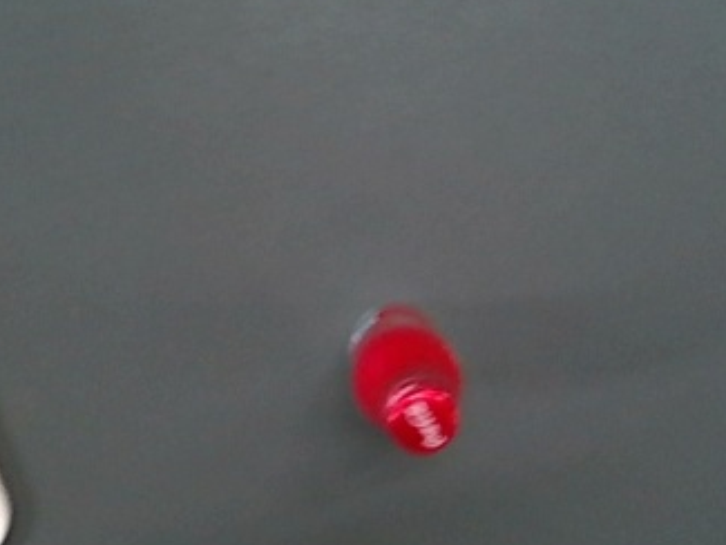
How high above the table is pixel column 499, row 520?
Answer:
0.0 cm
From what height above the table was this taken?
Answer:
51.0 cm
